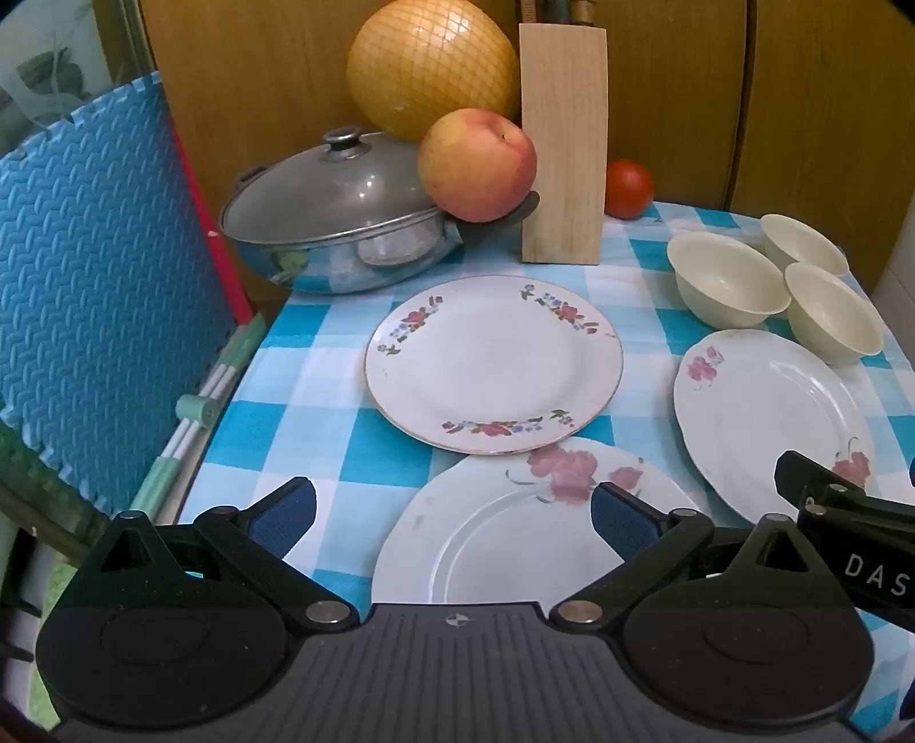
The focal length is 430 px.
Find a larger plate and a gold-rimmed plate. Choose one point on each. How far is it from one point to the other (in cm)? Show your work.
Larger plate: pixel (772, 426), depth ≈ 23.3 cm
Gold-rimmed plate: pixel (493, 363), depth ≈ 28.8 cm
Gap across the image ≈ 19.7 cm
Depth gap = 28.8 - 23.3 = 5.5 cm
Total distance = √(gap across the image² + depth gap²) = √(19.7² + 5.5²) = 20.5 cm
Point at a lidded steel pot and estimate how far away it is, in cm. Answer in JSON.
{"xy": [338, 218], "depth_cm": 29.8}
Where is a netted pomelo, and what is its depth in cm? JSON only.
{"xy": [432, 69], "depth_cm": 26.2}
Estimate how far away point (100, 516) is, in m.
0.44
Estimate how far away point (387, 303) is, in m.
0.35
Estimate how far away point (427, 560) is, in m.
0.20
